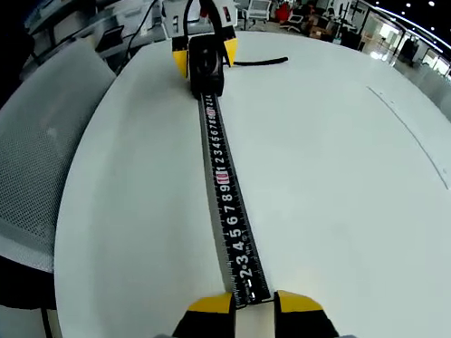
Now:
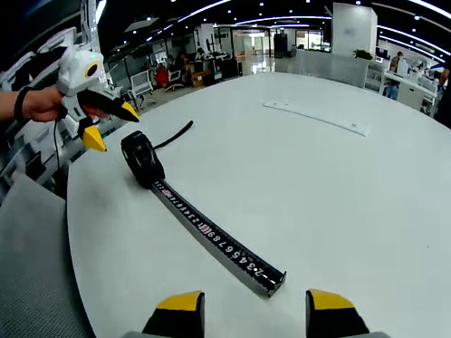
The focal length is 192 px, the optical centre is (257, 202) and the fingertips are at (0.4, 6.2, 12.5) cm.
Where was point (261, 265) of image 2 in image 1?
[254, 266]
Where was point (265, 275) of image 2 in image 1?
[250, 282]
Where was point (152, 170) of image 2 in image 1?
[209, 81]
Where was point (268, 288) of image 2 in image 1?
[241, 301]
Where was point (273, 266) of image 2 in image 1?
[265, 279]
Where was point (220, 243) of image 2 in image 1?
[227, 206]
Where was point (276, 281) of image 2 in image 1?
[257, 298]
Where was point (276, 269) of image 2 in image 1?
[266, 285]
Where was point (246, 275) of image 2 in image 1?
[229, 267]
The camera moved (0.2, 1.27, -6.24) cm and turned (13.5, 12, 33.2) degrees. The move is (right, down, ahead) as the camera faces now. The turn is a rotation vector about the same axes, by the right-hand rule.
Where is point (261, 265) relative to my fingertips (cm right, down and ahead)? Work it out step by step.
Same point in image 1: (254, 266)
Lens distortion: small
With the camera's turn undone = (254, 266) rotated by (-13.5, -12, -33.2) degrees = (267, 321)
Disparity in y = 321 − 265 = 56 px
Pixels from centre = 321 − 202 = 119 px
Depth = (focal length × move down − pixels from centre × move ahead) ÷ disparity = (192 × 1.27 − 119 × (-6.24)) ÷ 56 = (243.84 − (-742.56)) ÷ 56 = 986.4 ÷ 56 = 17.6 cm
Right of the camera = (x − centre x) × depth ÷ focal length = (261 − 257) × 17.6 ÷ 192 = 0.4 cm
Down from the camera = (y − centre y) × depth ÷ focal length = (265 − 202) × 17.6 ÷ 192 = 5.8 cm
From the fingertips = (right, down, depth) − fingertips = (0.4, 5.8, 17.6) − (0.4, 6.2, 12.5) = (0.0, -0.4, 5.1) cm
Between the fingers? no
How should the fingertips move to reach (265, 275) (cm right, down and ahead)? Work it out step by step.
Same point in image 1: (250, 282)
Lens distortion: small
With the camera's turn undone = (250, 282) rotated by (-13.5, -12, -33.2) degrees = (274, 341)
Disparity in y = 341 − 275 = 66 px
Pixels from centre = 341 − 202 = 139 px
Depth = (focal length × move down − pixels from centre × move ahead) ÷ disparity = (192 × 1.27 − 139 × (-6.24)) ÷ 66 = (243.84 − (-867.36)) ÷ 66 = 1111.2 ÷ 66 = 16.8 cm
Right of the camera ≈ 0.7 cm
Down from the camera ≈ 6.8 cm
From the fingertips = (right, down, depth) − fingertips = (0.7, 6.8, 16.8) − (0.4, 6.2, 12.5) = (0.3, 0.6, 4.3) cm
Between the fingers? no
